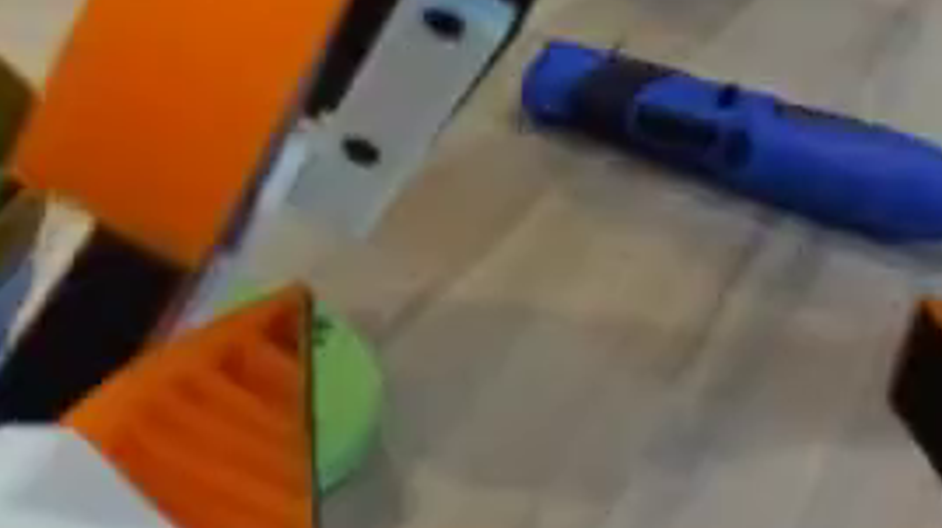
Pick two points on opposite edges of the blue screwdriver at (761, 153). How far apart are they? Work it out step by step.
Real size ≈ 4.4 cm
Opposite edges: (749, 198), (777, 100)
Apparent size = √((777 - 749)² + (198 - 100)²) = 102 px
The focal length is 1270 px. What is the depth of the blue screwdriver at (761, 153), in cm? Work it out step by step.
Distance from the camera = focal length · real size / apparent size = 1270 · 4.4 / 102 = 54.8 cm
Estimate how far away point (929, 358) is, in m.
0.164
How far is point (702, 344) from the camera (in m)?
0.484
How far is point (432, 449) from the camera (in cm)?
41.1
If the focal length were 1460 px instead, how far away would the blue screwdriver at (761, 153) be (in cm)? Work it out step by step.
Distance from the camera = focal length · real size / apparent size = 1460 · 4.4 / 102 = 63.0 cm
